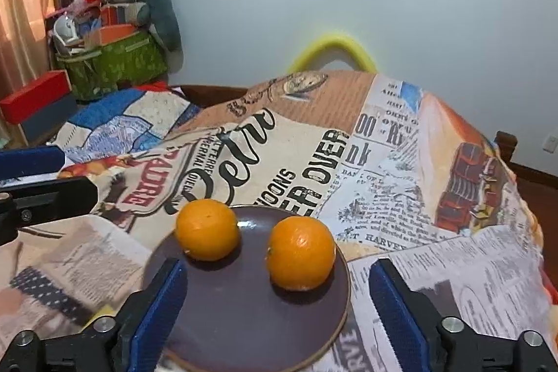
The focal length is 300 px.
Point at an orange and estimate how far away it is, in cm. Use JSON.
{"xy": [207, 231], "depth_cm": 27.8}
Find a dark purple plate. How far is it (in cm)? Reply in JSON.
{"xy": [240, 329], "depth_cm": 24.1}
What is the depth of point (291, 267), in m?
0.243
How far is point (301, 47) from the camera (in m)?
1.370
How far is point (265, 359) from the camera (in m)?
0.214
